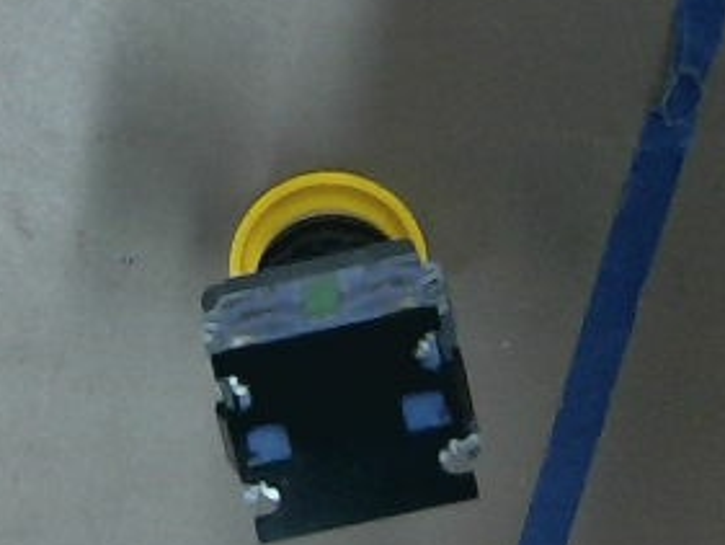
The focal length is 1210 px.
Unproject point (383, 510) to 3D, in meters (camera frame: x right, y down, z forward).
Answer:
(0.003, 0.034, 0.178)

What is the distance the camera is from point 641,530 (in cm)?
26.3

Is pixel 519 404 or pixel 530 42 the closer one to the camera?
pixel 530 42

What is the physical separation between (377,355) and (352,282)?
0.038ft

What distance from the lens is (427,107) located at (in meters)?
0.231

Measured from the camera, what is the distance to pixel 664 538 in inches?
10.39

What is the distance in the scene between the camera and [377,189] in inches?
9.00

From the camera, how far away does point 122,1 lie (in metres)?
0.220

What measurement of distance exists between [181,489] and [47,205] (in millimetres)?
66

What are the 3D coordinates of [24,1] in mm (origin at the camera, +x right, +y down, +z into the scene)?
(-63, -50, 219)

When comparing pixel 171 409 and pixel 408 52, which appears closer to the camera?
pixel 408 52

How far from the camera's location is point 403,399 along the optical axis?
0.173 metres

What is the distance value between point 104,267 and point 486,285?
0.248ft

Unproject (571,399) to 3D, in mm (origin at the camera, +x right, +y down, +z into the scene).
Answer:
(42, 25, 251)

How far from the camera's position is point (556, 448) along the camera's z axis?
25.5cm

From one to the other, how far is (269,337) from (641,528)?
12.5cm

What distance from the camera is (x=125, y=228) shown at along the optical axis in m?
0.234

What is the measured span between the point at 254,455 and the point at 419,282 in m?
0.034

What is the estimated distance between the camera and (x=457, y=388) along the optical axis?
173mm

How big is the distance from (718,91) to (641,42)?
18mm

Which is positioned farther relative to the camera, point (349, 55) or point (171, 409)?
point (171, 409)
